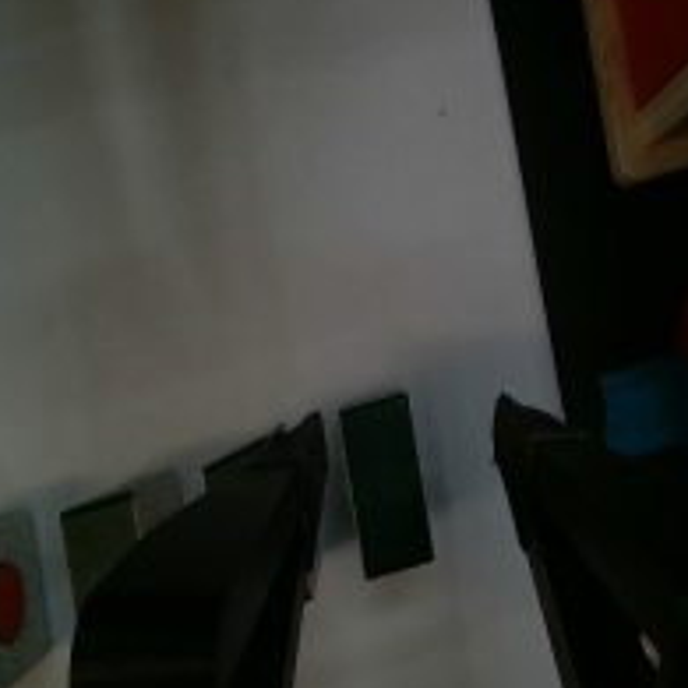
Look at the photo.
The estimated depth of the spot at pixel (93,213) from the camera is 7.6 in.
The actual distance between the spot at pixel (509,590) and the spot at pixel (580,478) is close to 4.0 in.
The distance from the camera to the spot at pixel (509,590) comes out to 7.3 in.
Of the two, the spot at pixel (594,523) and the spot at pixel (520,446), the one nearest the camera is the spot at pixel (594,523).
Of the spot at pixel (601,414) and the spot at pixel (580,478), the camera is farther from the spot at pixel (601,414).
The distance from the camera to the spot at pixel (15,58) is 7.7 in.
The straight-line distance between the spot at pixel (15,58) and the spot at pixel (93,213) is 1.8 in.
